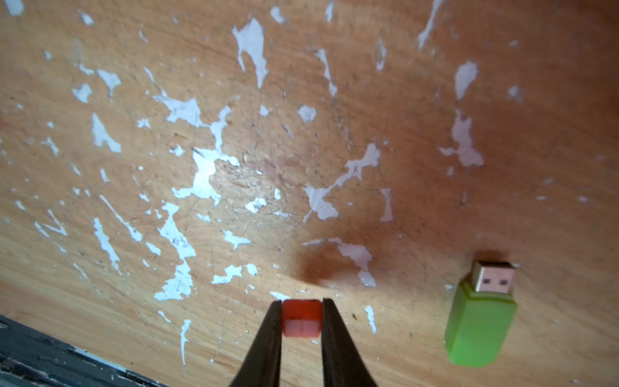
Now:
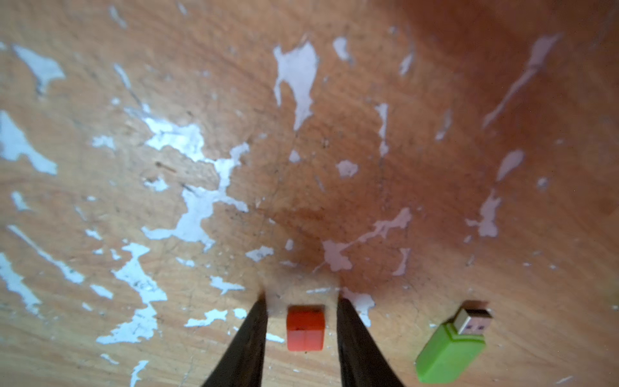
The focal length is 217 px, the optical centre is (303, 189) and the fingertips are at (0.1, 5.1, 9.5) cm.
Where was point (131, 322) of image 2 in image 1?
[174, 279]
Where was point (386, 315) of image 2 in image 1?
[390, 272]
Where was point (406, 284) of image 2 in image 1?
[399, 232]
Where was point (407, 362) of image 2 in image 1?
[435, 341]
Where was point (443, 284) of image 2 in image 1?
[443, 231]
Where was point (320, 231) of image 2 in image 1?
[299, 177]
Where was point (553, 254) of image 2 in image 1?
[574, 182]
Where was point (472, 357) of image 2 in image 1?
[506, 324]
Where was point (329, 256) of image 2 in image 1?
[314, 204]
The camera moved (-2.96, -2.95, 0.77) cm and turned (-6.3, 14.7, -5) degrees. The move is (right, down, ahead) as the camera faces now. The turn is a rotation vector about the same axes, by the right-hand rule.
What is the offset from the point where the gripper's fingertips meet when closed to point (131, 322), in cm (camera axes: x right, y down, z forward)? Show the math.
Match in image 1: (174, 279)
Lens distortion: small
With the camera's turn undone = (174, 279) rotated by (6.3, -14.7, 5) degrees = (82, 253)
Parallax in y = 253 - 322 = -69 px
Pixels from centre = 253 - 189 = 64 px
Depth = (focal length · move down - pixels from centre · move ahead) / parallax = (217 · (-2.95) - 64 · 0.77) / (-69) = (-640.15 - 49.28) / (-69) = -689.43 / (-69) = 10.0 cm
Right of the camera ≈ -7.9 cm
Down from the camera ≈ 5.8 cm
Offset = (right, down, depth) - fingertips = (-7.9, 5.8, 10.0) - (0.1, 5.1, 9.5) = (-8.0, 0.7, 0.5) cm
Would closing now pinch that exact spot? no
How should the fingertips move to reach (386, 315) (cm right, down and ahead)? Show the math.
Match in image 1: (390, 272)
Lens distortion: small
With the camera's turn undone = (390, 272) rotated by (6.3, -14.7, 5) degrees = (323, 246)
Parallax in y = 246 - 315 = -69 px
Pixels from centre = 246 - 189 = 57 px
Depth = (focal length · move down - pixels from centre · move ahead) / parallax = (217 · (-2.95) - 57 · 0.77) / (-69) = (-640.15 - 43.89) / (-69) = -684.04 / (-69) = 9.9 cm
Right of the camera ≈ 3.8 cm
Down from the camera ≈ 5.4 cm
Offset = (right, down, depth) - fingertips = (3.8, 5.4, 9.9) - (0.1, 5.1, 9.5) = (3.7, 0.3, 0.4) cm
Would closing now pinch that exact spot? maybe
